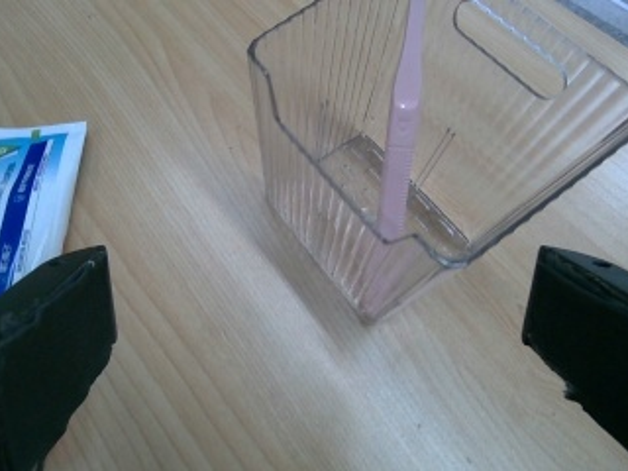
pixel [509, 263] depth (inches): 10
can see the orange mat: NO
